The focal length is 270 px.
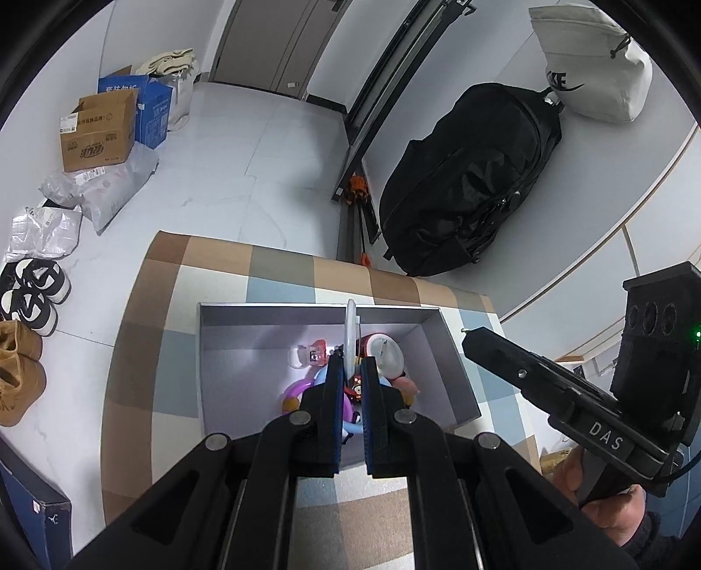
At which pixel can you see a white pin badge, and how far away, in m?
(351, 333), 0.127 m

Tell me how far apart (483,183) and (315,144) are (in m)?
1.269

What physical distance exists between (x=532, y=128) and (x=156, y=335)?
1.779 ft

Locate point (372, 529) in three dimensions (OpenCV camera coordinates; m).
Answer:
(0.017, 0.170, 0.146)

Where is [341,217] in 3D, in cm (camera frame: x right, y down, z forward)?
(-3.2, -32.6, 104.3)

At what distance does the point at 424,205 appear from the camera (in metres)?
0.471

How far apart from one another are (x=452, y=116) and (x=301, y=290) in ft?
1.525

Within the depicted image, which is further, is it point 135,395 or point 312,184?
point 312,184

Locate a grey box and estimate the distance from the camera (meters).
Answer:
[455, 386], 0.193 meters

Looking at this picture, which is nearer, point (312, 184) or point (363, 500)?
point (363, 500)

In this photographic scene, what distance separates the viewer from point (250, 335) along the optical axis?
0.173m

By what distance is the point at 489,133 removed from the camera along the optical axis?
0.347 m

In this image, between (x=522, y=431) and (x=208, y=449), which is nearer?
(x=208, y=449)

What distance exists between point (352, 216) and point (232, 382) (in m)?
0.945

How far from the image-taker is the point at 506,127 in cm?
31.8

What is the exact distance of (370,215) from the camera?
105.6 centimetres

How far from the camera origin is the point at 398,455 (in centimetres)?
6.6

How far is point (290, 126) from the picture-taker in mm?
1395

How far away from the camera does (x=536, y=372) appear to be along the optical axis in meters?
0.108
